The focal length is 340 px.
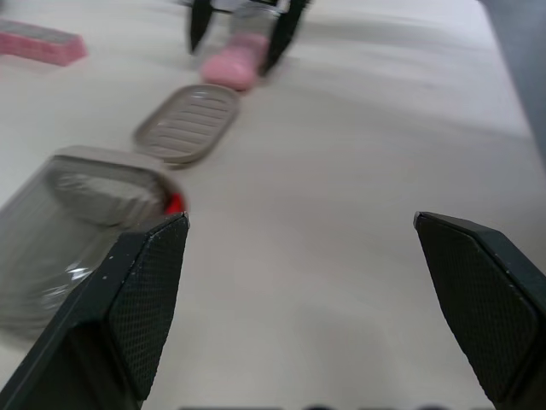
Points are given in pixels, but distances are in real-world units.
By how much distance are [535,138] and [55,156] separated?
1.082 ft

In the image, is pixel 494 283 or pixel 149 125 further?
pixel 149 125

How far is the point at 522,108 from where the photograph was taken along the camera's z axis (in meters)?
0.29

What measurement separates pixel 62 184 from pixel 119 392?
0.12 m

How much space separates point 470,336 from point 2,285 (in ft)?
0.53

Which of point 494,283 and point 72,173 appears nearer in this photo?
point 494,283

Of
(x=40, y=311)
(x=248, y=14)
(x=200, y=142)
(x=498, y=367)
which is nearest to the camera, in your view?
(x=498, y=367)

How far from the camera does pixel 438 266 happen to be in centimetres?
9.0

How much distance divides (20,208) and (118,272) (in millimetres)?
120

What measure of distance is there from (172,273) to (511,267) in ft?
0.25

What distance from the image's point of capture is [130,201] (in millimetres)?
153

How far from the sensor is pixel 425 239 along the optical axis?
0.10 meters

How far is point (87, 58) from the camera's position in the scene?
0.33 m

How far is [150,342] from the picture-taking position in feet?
0.23

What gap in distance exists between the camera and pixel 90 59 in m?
0.33

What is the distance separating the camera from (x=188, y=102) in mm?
276

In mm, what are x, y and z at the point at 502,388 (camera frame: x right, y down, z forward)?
(45, 36, 64)

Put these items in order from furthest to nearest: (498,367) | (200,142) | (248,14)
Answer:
(248,14), (200,142), (498,367)

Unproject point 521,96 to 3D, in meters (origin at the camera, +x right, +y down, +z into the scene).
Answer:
(0.229, -0.099, 0.300)

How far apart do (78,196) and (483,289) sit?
0.525 feet

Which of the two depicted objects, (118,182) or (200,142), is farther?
(200,142)

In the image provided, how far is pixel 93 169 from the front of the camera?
0.524 ft

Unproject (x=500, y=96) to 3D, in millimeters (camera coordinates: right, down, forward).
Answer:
(208, -98, 299)
